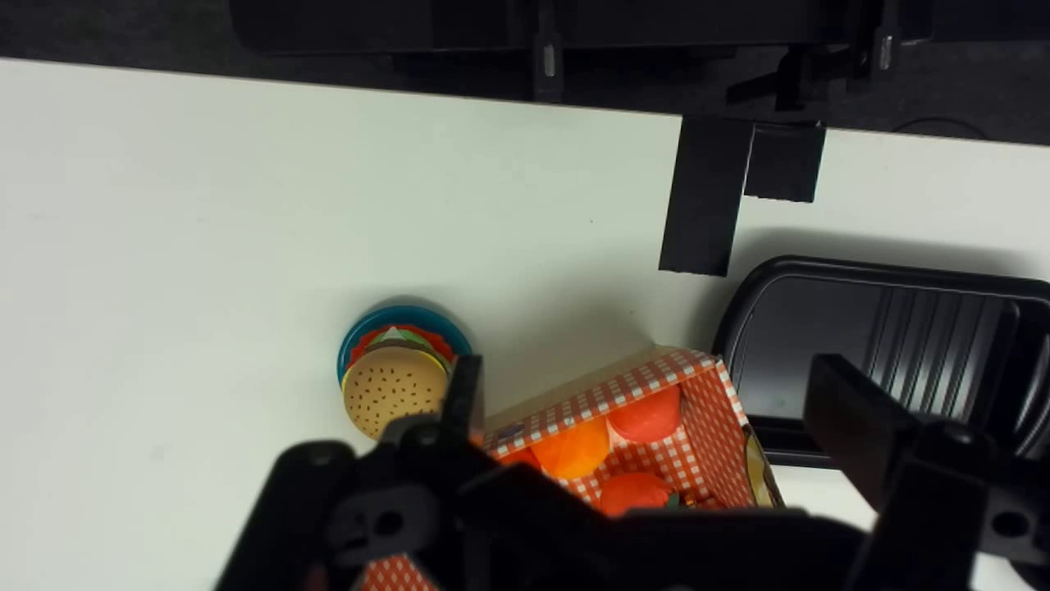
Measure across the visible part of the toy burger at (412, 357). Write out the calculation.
Actual span ≈ 9.2 cm
Edges: (342, 391), (462, 335)
Span in pixels = √((462 - 342)² + (391 - 335)²) = 132 px
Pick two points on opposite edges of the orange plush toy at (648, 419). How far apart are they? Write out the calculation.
Actual span ≈ 4.6 cm
Edges: (617, 433), (679, 407)
Span in pixels = √((679 - 617)² + (433 - 407)²) = 67 px
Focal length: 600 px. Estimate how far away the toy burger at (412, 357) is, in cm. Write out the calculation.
Distance from the camera = focal length × actual span / span in pixels = 600 × 9.2 / 132 = 41.8 cm
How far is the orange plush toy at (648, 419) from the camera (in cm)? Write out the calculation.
Distance from the camera = focal length × actual span / span in pixels = 600 × 4.6 / 67 = 41.2 cm
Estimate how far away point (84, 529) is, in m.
0.468
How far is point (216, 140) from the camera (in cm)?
40.6
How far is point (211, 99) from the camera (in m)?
0.399
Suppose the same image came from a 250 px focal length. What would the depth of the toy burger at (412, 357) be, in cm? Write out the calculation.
Distance from the camera = focal length × actual span / span in pixels = 250 × 9.2 / 132 = 17.4 cm
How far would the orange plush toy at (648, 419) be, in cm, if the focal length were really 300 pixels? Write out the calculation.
Distance from the camera = focal length × actual span / span in pixels = 300 × 4.6 / 67 = 20.6 cm
